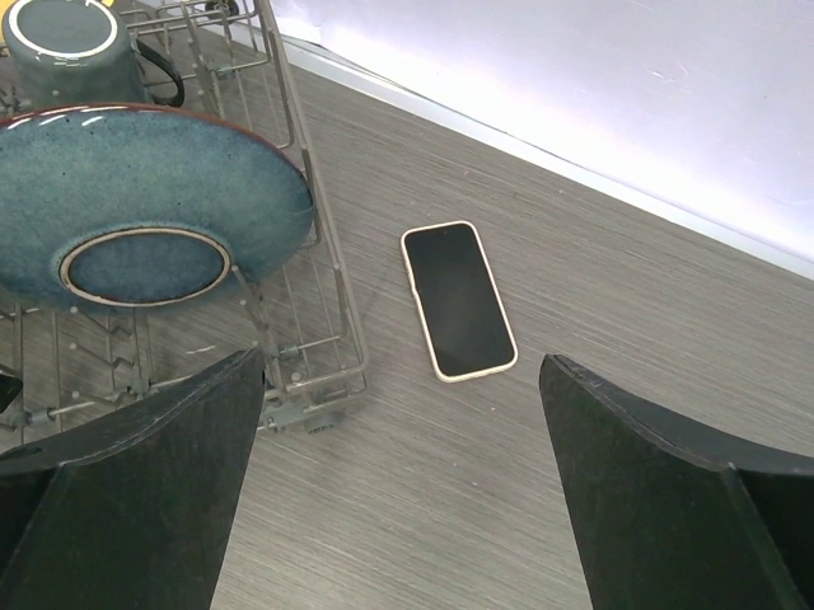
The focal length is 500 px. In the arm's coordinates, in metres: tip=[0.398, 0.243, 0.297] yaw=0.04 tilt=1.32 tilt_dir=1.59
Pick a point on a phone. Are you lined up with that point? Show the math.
Phone: pixel (471, 339)
Going straight down, the gripper lands at: (377, 473)
Error right in the image ≈ 0.080 m
Error up in the image ≈ 0.114 m
Image right, in the arm's axes = (cos(yaw), sin(yaw)) = (cos(0.04), sin(0.04)) = (0.999, 0.040)
Image up, in the arm's axes = (-sin(yaw), cos(yaw)) = (-0.040, 0.999)
Move = error right * image right + error up * image up = 0.080 * (0.999, 0.040) + 0.114 * (-0.040, 0.999) = (0.075, 0.117) m
Goal = tip + move = (0.398, 0.243) + (0.075, 0.117) = (0.473, 0.360) m
Length of the move = sqrt(0.075^2 + 0.117^2) = 0.139 m
Lined up (within 0.02 m)? 0.139 >= 0.02, so no
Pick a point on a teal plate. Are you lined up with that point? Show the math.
Teal plate: pixel (134, 203)
Going straight down, the gripper lands at: (377, 473)
Error right in the image ≈ -0.130 m
Error up in the image ≈ 0.102 m
Image right, in the arm's axes = (cos(yaw), sin(yaw)) = (cos(0.04), sin(0.04)) = (0.999, 0.040)
Image up, in the arm's axes = (-sin(yaw), cos(yaw)) = (-0.040, 0.999)
Move = error right * image right + error up * image up = -0.130 * (0.999, 0.040) + 0.102 * (-0.040, 0.999) = (-0.134, 0.097) m
Goal = tip + move = (0.398, 0.243) + (-0.134, 0.097) = (0.264, 0.340) m
Length of the move = sqrt((-0.134)^2 + 0.097^2) = 0.165 m
Lined up (within 0.02 m)? 0.165 >= 0.02, so no
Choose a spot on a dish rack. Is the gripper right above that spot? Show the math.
Dish rack: pixel (83, 365)
Going straight down, the gripper lands at: (377, 473)
Error right in the image ≈ -0.247 m
Error up in the image ≈ 0.080 m
Image right, in the arm's axes = (cos(yaw), sin(yaw)) = (cos(0.04), sin(0.04)) = (0.999, 0.040)
Image up, in the arm's axes = (-sin(yaw), cos(yaw)) = (-0.040, 0.999)
Move = error right * image right + error up * image up = -0.247 * (0.999, 0.040) + 0.080 * (-0.040, 0.999) = (-0.250, 0.070) m
Goal = tip + move = (0.398, 0.243) + (-0.250, 0.070) = (0.148, 0.313) m
Length of the move = sqrt((-0.250)^2 + 0.070^2) = 0.260 m
Lined up (within 0.02 m)? 0.260 >= 0.02, so no
